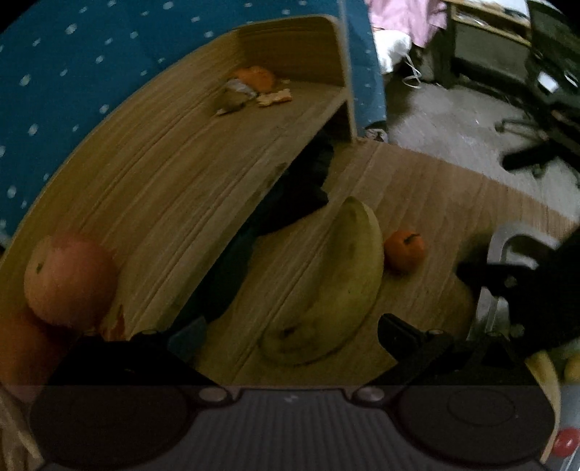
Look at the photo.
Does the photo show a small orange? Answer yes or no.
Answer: yes
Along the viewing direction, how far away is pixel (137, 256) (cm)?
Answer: 16.1 cm.
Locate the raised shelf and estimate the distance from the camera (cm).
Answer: (203, 159), 19.3 cm
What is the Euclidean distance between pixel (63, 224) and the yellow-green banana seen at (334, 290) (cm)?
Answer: I'd say 19.9 cm.
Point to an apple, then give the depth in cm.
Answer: (69, 277), 11.2 cm
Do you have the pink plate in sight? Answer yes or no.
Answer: no
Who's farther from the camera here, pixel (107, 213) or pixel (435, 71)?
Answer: Looks like pixel (435, 71).
